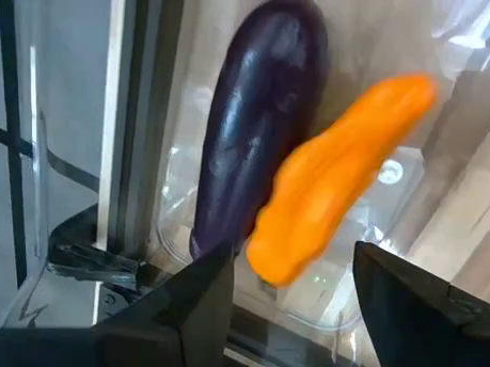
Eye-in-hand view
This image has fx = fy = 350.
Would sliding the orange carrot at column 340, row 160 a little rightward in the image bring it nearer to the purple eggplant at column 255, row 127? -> no
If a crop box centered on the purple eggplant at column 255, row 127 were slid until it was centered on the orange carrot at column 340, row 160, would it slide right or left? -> right
